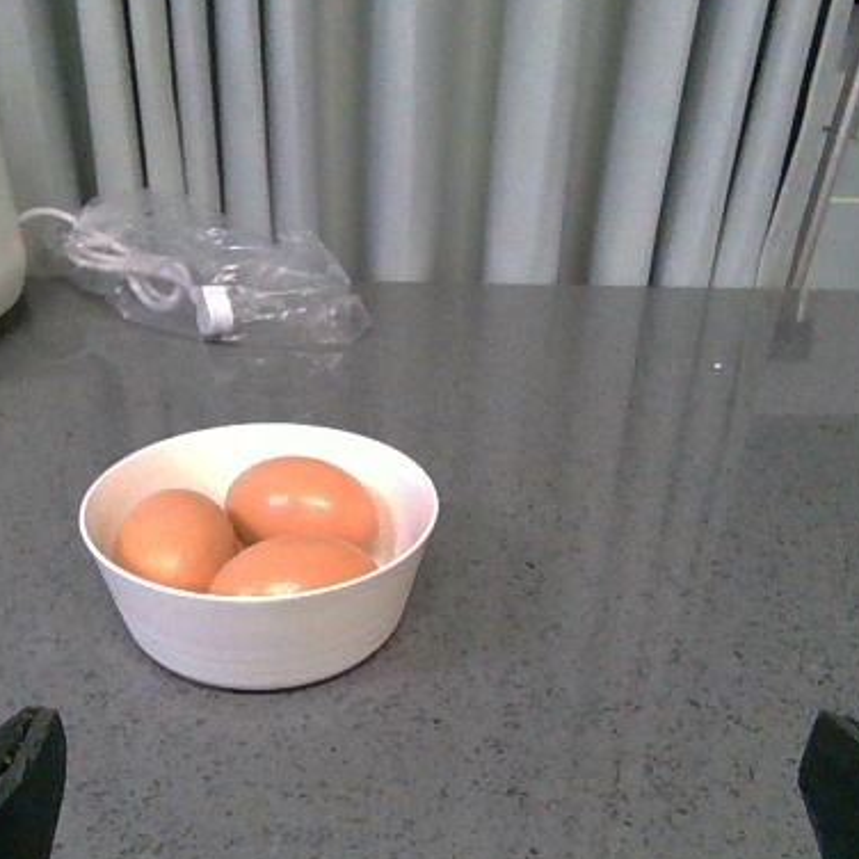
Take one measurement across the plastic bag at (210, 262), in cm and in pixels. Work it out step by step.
Actual span ≈ 7.6 cm
Opposite edges: (192, 335), (222, 220)
Span in the image = √((222 − 192)² + (335 − 220)²) = 119 px
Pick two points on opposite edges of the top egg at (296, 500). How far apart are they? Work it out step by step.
Actual span ≈ 5.3 cm
Opposite edges: (227, 496), (373, 505)
Span in the image = √((373 − 227)² + (505 − 496)²) = 146 px
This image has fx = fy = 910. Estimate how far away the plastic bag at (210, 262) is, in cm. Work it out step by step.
Depth = focal length × actual span ÷ span in the image = 910 × 7.6 ÷ 119 = 58.1 cm
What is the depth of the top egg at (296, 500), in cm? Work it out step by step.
Depth = focal length × actual span ÷ span in the image = 910 × 5.3 ÷ 146 = 33.0 cm
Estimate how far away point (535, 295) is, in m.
0.670
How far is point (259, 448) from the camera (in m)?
0.349
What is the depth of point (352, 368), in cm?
54.5
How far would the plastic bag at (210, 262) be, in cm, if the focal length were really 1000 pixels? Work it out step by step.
Depth = focal length × actual span ÷ span in the image = 1000 × 7.6 ÷ 119 = 63.9 cm
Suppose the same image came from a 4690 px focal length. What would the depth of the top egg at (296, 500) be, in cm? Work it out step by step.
Depth = focal length × actual span ÷ span in the image = 4690 × 5.3 ÷ 146 = 170.3 cm
